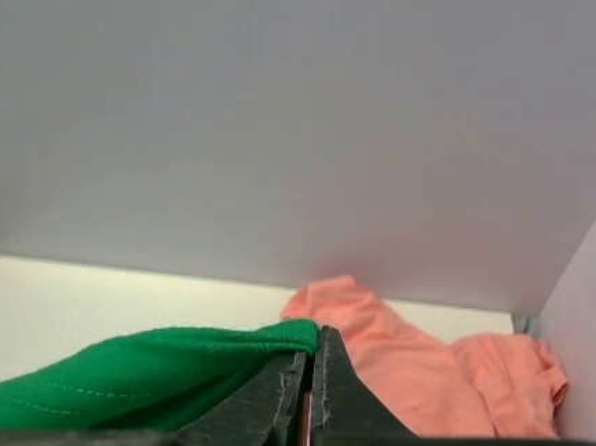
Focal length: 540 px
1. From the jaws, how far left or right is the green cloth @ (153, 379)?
My estimate is 1.5in to the left.
